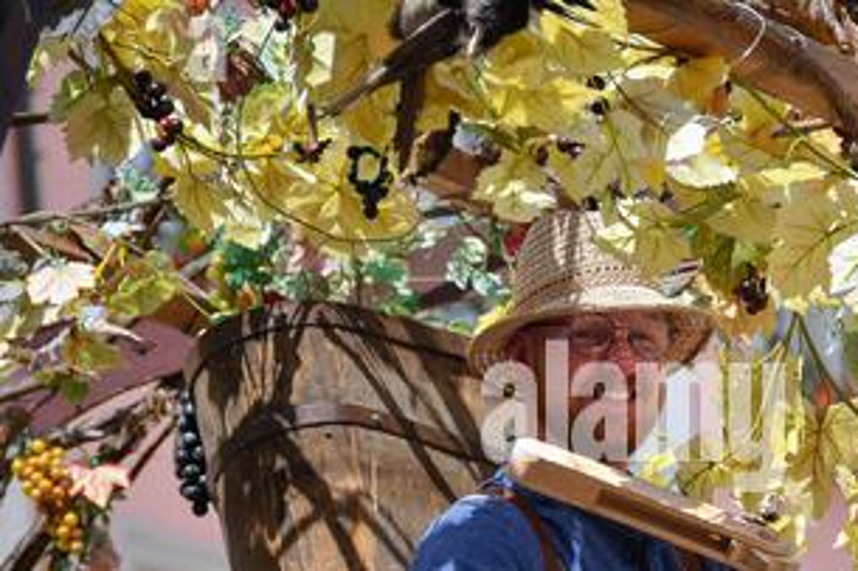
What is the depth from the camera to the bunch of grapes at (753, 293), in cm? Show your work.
Edges: (746, 265), (757, 314)
Physical span across the line of sight ≈ 6.1 cm
Span in pixels = √((757 - 746)² + (314 - 265)²) = 50 px
Focal length ≈ 5330 px
Distance from the camera = focal length · physical span / span in pixels = 5330 · 6.1 / 50 = 650.3 cm
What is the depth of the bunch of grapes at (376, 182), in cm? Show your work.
Edges: (368, 145), (371, 219)
Physical span across the line of sight ≈ 8.4 cm
Span in pixels = √((371 - 368)² + (219 - 145)²) = 74 px
Distance from the camera = focal length · physical span / span in pixels = 5330 · 8.4 / 74 = 605.0 cm
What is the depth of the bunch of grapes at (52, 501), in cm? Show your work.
Edges: (28, 441), (84, 544)
Physical span across the line of sight ≈ 17.6 cm
Span in pixels = √((84 - 28)² + (544 - 441)²) = 117 px
Distance from the camera = focal length · physical span / span in pixels = 5330 · 17.6 / 117 = 801.8 cm
